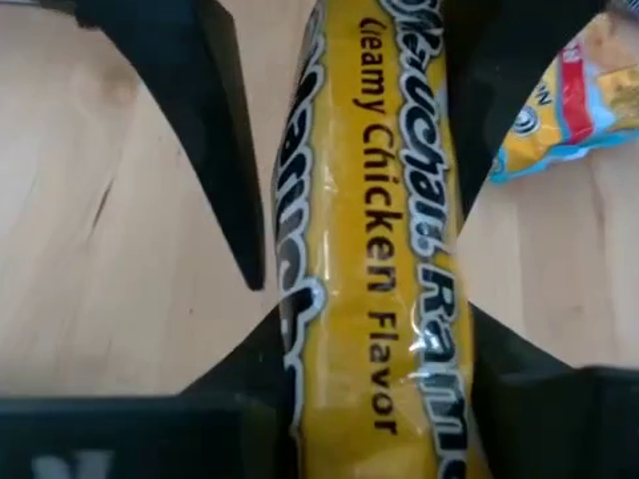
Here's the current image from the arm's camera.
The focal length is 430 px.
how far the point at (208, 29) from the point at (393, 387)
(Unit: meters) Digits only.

0.071

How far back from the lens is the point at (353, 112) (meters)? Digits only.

0.083

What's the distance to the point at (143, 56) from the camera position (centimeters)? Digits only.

8.0

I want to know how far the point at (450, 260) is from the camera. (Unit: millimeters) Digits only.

73

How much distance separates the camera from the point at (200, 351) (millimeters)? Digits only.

217

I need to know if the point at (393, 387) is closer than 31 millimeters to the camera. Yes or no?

No.

